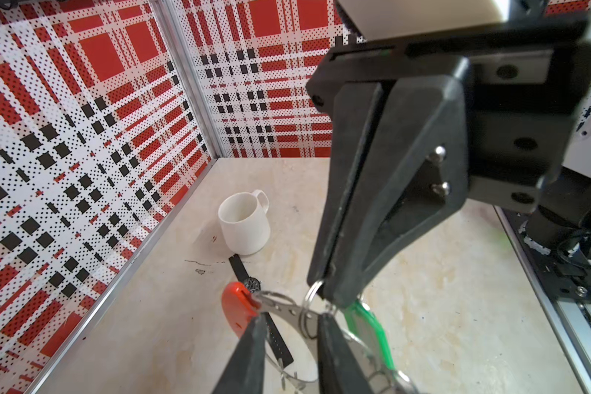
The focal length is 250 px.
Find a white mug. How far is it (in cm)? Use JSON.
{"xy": [237, 205], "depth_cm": 50.9}
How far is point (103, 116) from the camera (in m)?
0.51
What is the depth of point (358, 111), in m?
0.10
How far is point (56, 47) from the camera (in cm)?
42.5
